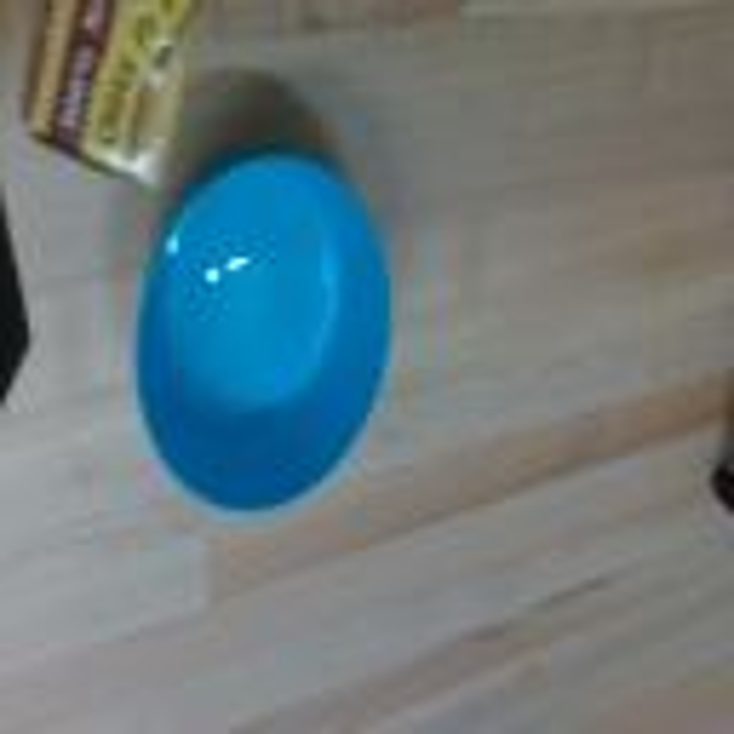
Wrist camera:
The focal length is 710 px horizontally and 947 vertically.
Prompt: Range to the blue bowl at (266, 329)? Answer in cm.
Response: 42.2 centimetres.

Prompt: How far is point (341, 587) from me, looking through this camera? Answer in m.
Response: 0.488 metres.

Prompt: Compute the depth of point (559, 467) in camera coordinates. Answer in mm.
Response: 511 millimetres.

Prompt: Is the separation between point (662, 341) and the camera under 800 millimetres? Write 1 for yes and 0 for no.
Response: 1

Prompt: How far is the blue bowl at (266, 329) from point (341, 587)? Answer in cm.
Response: 15.3 centimetres.

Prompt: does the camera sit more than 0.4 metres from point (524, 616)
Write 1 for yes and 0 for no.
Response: 1

